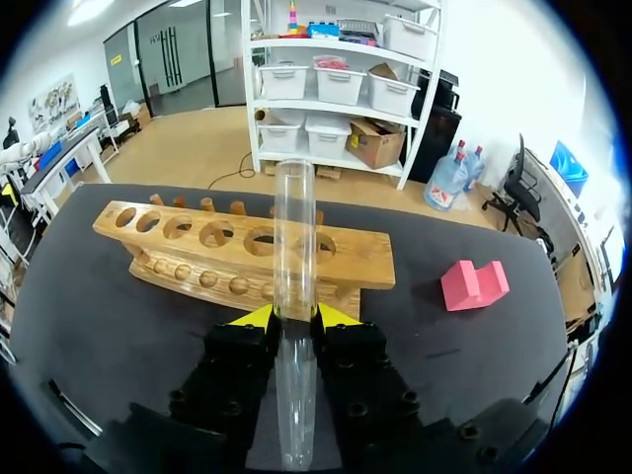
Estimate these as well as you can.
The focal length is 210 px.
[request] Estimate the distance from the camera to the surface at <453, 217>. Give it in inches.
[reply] 52.2 inches
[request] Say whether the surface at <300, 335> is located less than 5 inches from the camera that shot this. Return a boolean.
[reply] true
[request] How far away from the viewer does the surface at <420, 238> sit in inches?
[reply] 9.1 inches
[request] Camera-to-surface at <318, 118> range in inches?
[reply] 53.1 inches
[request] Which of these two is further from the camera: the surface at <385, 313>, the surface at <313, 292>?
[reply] the surface at <385, 313>
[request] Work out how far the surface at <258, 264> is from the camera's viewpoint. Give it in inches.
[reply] 4.2 inches
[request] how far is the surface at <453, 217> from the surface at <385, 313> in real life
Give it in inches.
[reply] 63.4 inches
